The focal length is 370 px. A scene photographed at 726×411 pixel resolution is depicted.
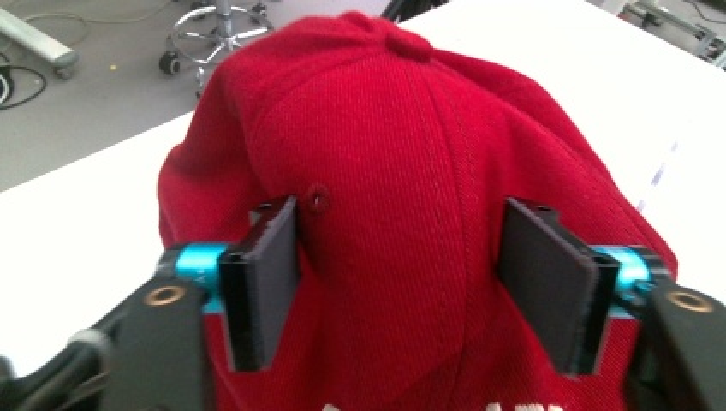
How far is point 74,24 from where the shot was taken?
1243mm

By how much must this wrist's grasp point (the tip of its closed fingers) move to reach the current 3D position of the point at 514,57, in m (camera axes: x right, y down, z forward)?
(0.153, -0.164, 0.282)

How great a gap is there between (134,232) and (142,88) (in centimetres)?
112.0

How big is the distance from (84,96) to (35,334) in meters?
1.17

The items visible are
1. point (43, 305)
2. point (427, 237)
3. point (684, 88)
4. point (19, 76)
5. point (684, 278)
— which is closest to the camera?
point (427, 237)

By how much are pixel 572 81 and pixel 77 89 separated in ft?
4.17

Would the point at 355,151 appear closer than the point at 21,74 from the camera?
Yes

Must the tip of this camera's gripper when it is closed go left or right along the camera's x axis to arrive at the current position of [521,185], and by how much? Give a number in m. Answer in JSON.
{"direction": "right", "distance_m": 0.034}

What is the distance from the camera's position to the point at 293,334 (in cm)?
9.5

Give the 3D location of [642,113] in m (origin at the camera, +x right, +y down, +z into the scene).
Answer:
(0.281, -0.090, 0.366)

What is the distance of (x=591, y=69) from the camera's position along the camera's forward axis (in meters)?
0.41

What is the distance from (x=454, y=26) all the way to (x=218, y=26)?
3.061ft

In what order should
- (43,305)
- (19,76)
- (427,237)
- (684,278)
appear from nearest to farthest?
(427,237), (43,305), (684,278), (19,76)

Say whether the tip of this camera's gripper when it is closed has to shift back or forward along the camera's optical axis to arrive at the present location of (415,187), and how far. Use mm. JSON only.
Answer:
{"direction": "back", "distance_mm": 27}

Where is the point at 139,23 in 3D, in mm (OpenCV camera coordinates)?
(-787, -643, 1305)

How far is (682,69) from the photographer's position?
444 mm

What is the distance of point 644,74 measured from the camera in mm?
421

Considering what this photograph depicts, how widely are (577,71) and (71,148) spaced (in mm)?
1130

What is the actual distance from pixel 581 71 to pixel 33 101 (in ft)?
4.29

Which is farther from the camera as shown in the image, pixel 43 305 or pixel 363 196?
pixel 43 305

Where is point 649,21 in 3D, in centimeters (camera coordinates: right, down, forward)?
(166.3, -105.3, 211.9)

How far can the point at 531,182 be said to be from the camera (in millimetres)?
102

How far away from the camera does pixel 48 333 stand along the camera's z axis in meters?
0.16

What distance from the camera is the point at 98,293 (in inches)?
6.94

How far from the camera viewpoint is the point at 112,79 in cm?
111.9

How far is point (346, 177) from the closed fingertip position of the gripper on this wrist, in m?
0.03

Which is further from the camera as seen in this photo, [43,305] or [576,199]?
[43,305]
